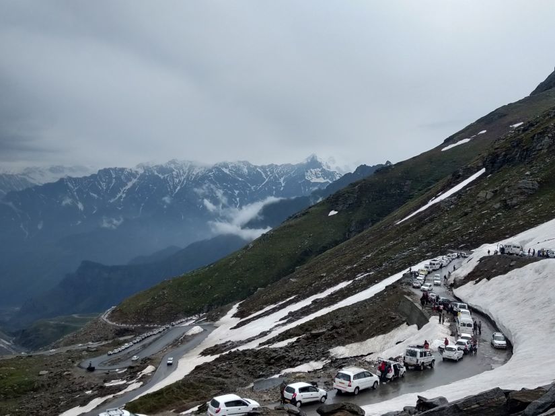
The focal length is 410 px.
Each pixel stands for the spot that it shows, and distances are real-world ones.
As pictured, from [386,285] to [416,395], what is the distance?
32475mm

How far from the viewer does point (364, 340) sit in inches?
1419

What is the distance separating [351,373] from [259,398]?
6274 millimetres

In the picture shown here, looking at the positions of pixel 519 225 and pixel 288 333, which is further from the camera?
pixel 519 225

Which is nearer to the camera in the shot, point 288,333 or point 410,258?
point 288,333

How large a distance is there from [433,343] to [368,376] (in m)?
8.95

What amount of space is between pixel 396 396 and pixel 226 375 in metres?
19.3

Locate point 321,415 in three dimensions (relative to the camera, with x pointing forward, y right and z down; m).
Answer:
(18.88, 2.05, 9.60)

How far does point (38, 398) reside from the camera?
57.8m

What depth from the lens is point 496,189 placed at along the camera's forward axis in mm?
77812

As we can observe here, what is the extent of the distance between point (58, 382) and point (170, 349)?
18240 millimetres

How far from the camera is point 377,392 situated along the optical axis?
78.5ft

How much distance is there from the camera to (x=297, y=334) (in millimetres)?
44156

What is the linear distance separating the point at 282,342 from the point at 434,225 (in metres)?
45.9

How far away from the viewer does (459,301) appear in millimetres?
42469

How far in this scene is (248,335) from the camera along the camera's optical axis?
6025 cm

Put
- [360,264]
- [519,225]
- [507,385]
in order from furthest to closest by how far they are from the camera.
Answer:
1. [360,264]
2. [519,225]
3. [507,385]

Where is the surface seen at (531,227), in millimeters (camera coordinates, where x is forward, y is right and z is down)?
(55844, 34701, 2623)

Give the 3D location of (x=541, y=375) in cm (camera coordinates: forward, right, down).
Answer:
(1958, 1268, 802)

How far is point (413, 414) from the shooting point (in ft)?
54.4

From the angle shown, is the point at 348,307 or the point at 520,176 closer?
the point at 348,307

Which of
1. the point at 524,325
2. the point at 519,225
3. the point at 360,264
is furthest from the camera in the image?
the point at 360,264

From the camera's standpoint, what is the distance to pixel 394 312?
39.3m
